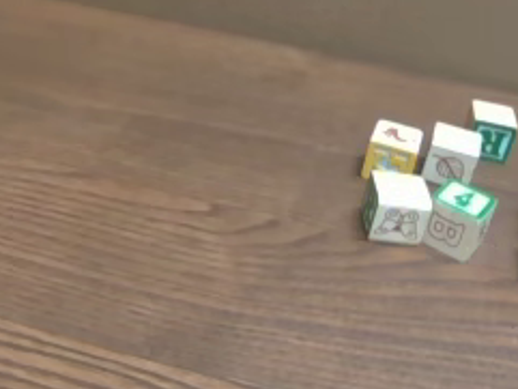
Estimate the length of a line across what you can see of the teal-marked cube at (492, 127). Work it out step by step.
Physical size: about 4.2 cm
Edge pixels: (486, 160), (498, 103)
Apparent size = sqrt((498 - 486)^2 + (160 - 103)^2) = 58 px
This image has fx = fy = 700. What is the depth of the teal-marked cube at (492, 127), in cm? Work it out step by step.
Depth = focal length * physical size / apparent size = 700 * 4.2 / 58 = 50.7 cm
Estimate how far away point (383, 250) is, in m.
0.393
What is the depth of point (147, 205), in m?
0.404
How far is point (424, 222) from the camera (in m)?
0.389
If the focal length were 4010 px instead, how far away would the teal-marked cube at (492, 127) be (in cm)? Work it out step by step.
Depth = focal length * physical size / apparent size = 4010 * 4.2 / 58 = 290.4 cm
